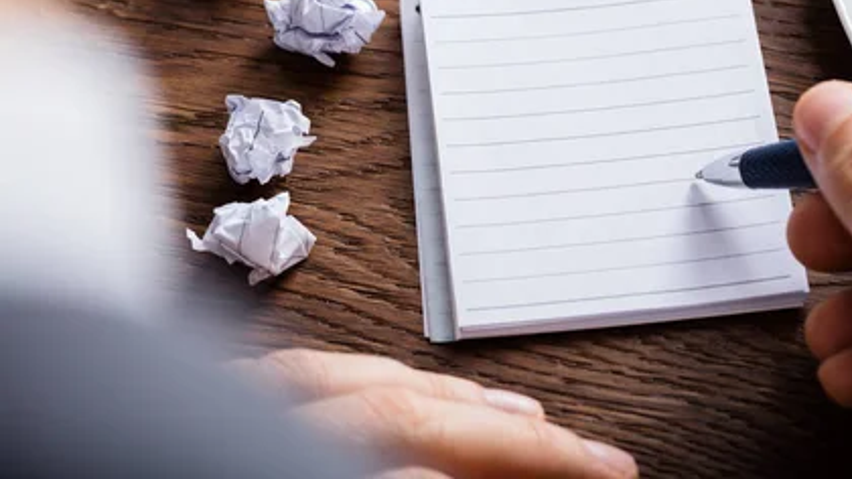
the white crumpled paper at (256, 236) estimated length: 3.6 cm
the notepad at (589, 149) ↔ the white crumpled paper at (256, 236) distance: 10.0 cm
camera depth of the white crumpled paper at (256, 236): 67.1 cm
